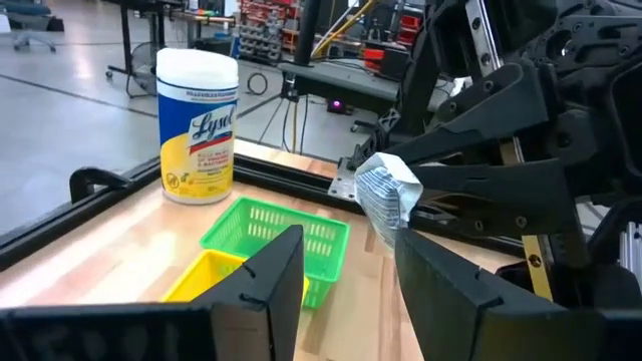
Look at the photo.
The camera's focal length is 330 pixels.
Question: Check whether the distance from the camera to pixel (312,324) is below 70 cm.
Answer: Yes

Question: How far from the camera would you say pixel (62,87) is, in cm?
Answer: Close to 340.7 cm.

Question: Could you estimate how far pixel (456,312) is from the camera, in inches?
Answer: The depth is 2.7 in.

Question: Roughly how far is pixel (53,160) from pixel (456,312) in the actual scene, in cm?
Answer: They're about 279.1 cm apart.

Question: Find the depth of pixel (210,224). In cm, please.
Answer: Looks like 46.5 cm.

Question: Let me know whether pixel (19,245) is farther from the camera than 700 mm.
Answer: No

